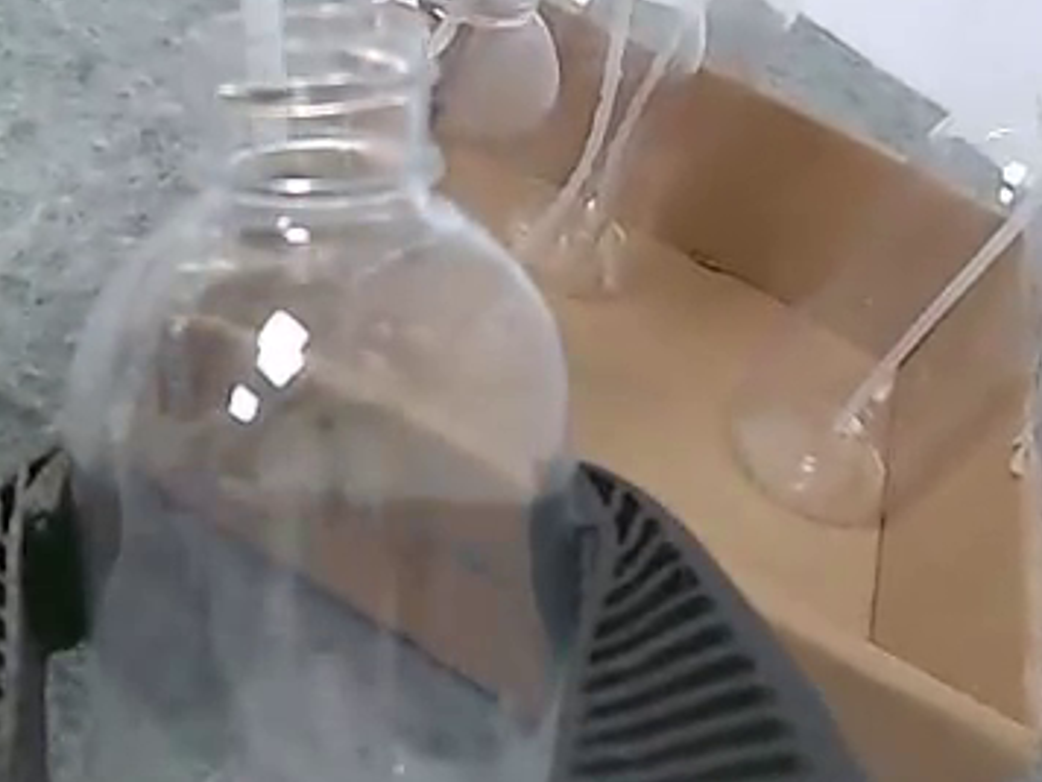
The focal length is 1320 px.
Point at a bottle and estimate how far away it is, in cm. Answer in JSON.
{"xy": [320, 417], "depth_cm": 11.4}
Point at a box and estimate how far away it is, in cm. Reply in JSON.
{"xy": [917, 622], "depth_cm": 25.9}
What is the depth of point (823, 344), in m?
0.316
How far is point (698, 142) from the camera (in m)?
0.321
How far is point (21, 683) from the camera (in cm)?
9.8
